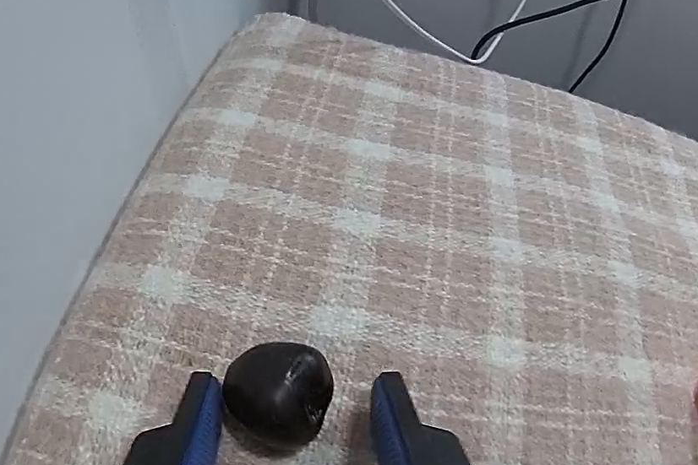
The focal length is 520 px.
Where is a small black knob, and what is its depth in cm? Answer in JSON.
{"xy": [275, 387], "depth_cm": 11.0}
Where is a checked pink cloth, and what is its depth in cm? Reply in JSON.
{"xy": [553, 262], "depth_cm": 16.2}
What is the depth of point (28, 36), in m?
0.091
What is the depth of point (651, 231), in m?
0.178
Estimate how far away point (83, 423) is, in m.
0.116
